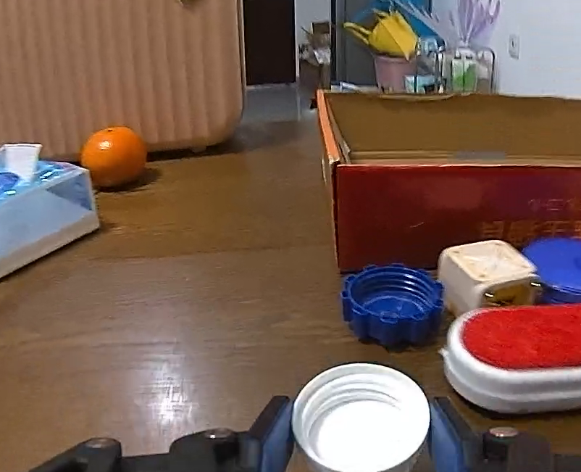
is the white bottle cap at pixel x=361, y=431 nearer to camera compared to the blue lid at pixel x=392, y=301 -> Yep
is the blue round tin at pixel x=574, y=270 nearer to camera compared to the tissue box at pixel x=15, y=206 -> Yep
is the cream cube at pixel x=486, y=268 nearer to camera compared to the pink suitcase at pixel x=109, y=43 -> Yep
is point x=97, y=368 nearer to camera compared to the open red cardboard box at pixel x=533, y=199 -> Yep
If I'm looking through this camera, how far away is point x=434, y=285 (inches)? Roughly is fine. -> ~11 inches
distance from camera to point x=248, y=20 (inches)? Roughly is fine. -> ~180 inches
